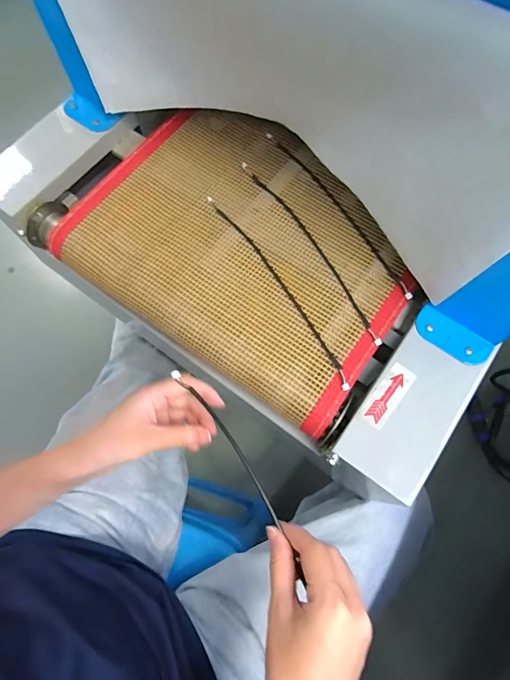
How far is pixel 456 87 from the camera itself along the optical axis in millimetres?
244

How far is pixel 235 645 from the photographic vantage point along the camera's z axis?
0.38 meters

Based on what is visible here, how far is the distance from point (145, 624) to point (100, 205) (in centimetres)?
45.3

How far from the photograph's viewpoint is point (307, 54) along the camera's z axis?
34.6 centimetres

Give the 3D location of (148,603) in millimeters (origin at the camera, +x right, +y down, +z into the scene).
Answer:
(-100, 248, 369)

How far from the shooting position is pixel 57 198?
0.52 meters

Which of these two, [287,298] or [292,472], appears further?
[292,472]

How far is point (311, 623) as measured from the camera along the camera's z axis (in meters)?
0.23

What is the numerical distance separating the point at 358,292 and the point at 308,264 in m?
0.07

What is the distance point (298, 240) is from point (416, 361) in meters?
0.19

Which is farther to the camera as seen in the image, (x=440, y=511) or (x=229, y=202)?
(x=440, y=511)

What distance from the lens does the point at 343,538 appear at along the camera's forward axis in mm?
461

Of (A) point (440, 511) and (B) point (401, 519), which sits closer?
(B) point (401, 519)

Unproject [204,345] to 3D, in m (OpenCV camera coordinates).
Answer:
(-0.056, 0.006, 0.430)

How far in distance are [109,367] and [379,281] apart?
0.44 metres

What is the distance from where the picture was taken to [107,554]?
400mm

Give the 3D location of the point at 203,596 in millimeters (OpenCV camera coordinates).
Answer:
(-58, 287, 439)

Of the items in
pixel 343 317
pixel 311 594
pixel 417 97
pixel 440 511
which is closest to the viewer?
pixel 311 594

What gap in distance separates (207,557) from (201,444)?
275 millimetres

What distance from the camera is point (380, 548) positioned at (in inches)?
17.92

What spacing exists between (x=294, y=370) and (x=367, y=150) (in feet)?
0.75

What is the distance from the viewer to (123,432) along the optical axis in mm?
322

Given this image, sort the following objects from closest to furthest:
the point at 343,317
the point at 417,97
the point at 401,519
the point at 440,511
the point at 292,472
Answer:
the point at 417,97, the point at 343,317, the point at 401,519, the point at 440,511, the point at 292,472
